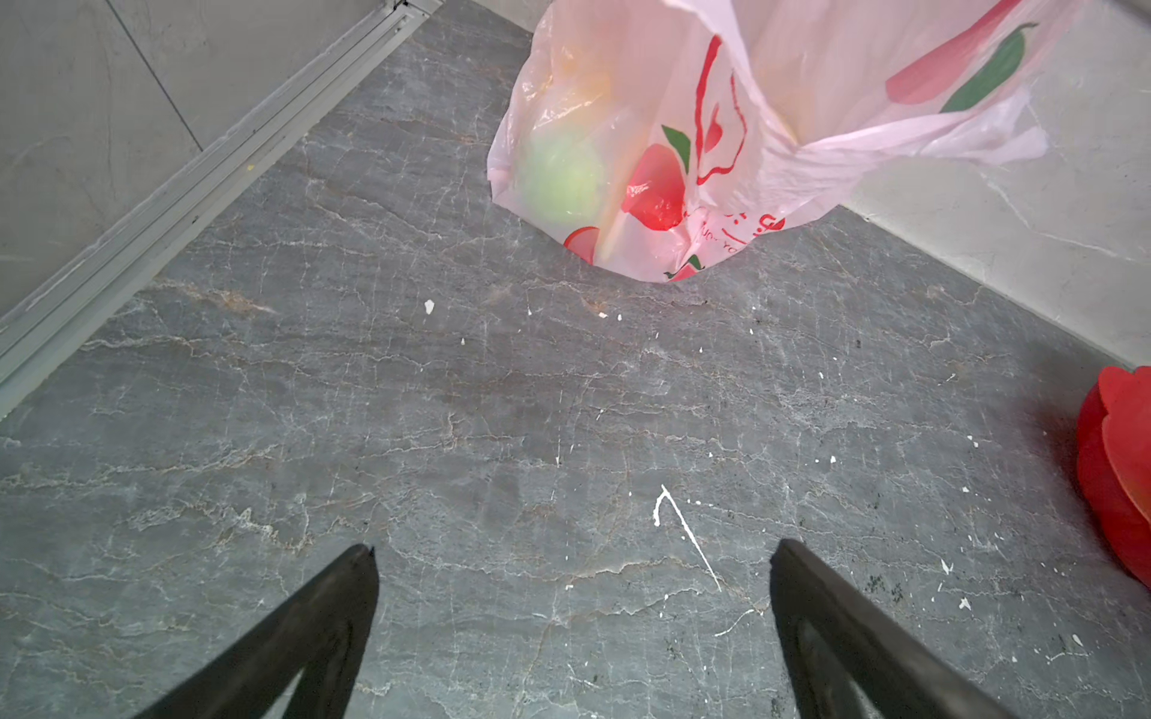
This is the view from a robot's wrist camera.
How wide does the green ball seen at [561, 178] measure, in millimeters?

Close to 68 mm.

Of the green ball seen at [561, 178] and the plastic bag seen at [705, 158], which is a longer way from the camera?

It would be the green ball.

